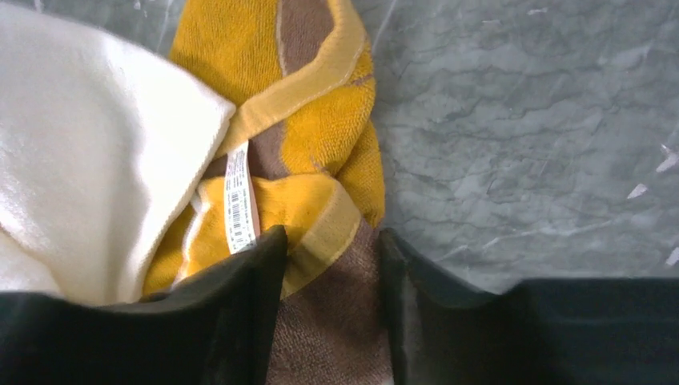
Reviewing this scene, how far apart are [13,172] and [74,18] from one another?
0.319 feet

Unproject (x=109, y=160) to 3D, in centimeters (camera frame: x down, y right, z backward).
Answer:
(-1.5, -11.7, -17.0)

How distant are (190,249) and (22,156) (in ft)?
0.273

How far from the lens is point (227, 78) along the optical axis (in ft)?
0.544

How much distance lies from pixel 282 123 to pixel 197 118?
0.136 feet

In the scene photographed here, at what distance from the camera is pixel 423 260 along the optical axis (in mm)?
101

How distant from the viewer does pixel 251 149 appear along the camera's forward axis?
0.167 metres

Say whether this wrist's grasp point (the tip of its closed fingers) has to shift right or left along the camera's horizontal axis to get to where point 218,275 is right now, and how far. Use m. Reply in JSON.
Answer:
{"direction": "left", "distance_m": 0.028}

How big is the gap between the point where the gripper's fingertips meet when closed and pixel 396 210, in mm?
38

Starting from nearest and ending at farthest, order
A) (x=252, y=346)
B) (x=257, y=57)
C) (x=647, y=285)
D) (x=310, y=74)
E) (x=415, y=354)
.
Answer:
(x=647, y=285) < (x=415, y=354) < (x=252, y=346) < (x=310, y=74) < (x=257, y=57)

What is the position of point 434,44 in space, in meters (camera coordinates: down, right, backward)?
(-0.064, 0.039, -0.151)

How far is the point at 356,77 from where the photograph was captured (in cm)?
14.0

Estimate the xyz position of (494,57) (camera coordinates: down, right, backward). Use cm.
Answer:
(-5.6, 6.3, -14.6)

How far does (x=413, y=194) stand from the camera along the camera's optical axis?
167 mm

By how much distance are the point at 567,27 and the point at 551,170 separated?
58mm

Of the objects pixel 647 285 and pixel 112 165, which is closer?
pixel 647 285

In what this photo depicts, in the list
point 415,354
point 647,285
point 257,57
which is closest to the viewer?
point 647,285

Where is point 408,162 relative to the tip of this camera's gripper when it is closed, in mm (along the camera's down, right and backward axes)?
(-32, 35, -15)

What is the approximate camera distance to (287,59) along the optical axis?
161mm

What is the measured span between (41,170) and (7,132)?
0.063ft

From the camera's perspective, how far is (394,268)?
10.3cm

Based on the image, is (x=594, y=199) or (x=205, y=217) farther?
(x=205, y=217)

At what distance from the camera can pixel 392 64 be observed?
15.7 cm

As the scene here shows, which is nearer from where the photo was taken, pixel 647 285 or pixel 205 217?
pixel 647 285

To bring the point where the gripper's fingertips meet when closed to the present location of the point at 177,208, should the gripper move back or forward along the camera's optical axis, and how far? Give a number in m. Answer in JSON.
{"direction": "forward", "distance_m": 0.025}

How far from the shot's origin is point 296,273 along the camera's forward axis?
0.448 feet

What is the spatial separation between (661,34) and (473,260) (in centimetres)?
11.5
